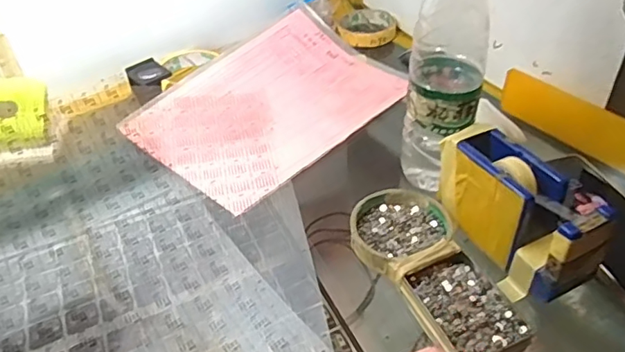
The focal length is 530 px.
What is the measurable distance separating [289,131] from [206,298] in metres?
0.239

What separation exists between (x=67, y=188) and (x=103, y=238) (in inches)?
3.28

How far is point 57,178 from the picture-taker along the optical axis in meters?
0.540

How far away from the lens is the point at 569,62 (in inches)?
21.95

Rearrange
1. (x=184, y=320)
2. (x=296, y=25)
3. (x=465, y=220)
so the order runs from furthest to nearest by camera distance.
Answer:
(x=296, y=25) → (x=465, y=220) → (x=184, y=320)

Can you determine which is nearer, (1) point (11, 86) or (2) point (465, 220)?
(2) point (465, 220)

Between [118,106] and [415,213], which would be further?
[118,106]

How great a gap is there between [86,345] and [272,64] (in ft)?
1.354

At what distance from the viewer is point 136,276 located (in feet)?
1.486

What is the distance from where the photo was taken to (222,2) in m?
0.804

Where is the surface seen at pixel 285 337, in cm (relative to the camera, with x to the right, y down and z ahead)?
(-1.8, 10.7, 35.8)

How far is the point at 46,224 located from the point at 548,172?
1.463ft

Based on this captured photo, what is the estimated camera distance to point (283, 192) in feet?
1.707

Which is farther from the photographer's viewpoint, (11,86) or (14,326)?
(11,86)

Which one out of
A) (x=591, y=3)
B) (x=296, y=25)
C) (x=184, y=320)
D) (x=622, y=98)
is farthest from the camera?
(x=296, y=25)

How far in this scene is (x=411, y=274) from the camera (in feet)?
1.388

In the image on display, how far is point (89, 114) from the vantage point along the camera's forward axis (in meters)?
0.582

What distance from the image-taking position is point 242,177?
1.791ft

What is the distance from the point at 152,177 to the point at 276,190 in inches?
5.25

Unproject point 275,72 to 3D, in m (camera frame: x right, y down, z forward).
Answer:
(-0.048, -0.134, 0.679)

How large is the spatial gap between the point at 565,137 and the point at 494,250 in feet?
0.672

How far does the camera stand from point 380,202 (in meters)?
0.488

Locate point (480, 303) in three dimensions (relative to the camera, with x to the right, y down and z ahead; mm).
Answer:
(125, 95, 405)
